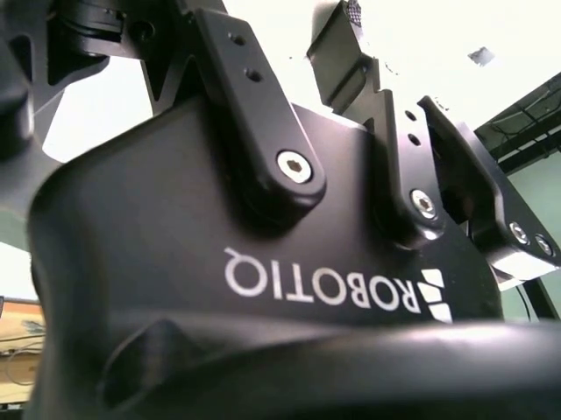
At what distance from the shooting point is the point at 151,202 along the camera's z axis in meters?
0.064

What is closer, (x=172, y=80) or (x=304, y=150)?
(x=304, y=150)

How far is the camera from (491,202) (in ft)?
0.364

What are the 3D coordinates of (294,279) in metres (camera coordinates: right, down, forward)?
(0.003, 0.014, 0.069)

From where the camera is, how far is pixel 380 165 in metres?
0.097

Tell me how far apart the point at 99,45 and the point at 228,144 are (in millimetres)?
79

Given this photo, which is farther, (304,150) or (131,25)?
(131,25)

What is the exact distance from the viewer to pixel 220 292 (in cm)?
6.1

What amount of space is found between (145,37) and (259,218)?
0.294 feet

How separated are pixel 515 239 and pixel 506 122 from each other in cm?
154.1

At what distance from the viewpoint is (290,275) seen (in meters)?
0.069

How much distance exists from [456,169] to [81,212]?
0.120m

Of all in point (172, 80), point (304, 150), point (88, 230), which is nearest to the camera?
point (88, 230)

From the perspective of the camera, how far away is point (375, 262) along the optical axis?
0.264ft

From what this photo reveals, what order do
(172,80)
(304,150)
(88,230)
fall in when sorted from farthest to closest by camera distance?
(172,80) → (304,150) → (88,230)

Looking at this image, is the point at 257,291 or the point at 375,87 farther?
the point at 375,87

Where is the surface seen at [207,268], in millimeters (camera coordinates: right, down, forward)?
(-13, 11, 62)

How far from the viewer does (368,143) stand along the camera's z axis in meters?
0.106

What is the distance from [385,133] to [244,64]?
0.150 ft

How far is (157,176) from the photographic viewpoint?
0.223ft

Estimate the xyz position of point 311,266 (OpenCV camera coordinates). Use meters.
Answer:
(0.007, 0.012, 0.072)

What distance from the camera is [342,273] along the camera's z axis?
7.5 centimetres

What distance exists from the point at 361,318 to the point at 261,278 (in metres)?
0.023
